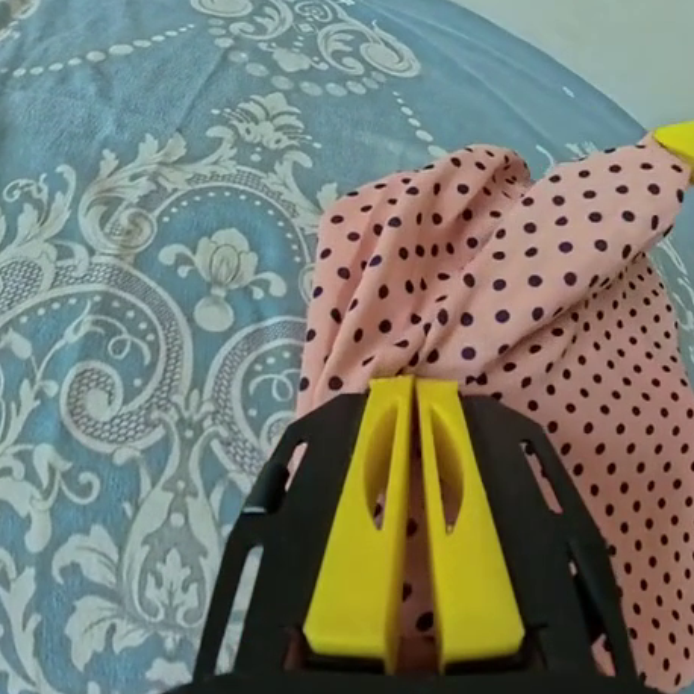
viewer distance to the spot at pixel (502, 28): 67.7 cm
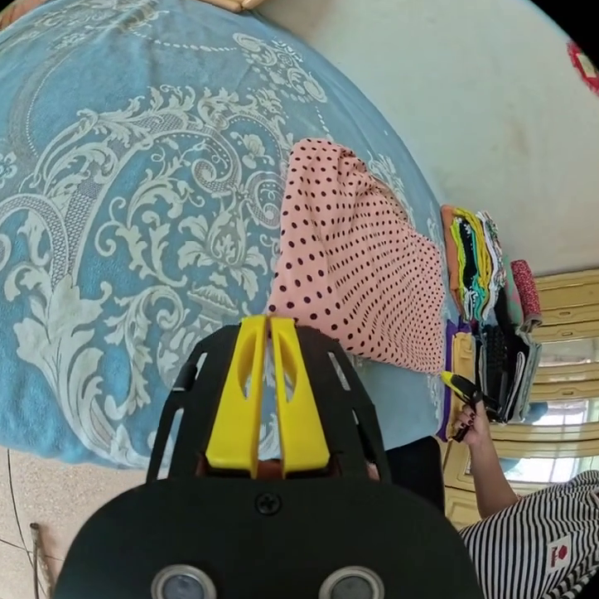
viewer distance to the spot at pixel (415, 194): 83.6 cm
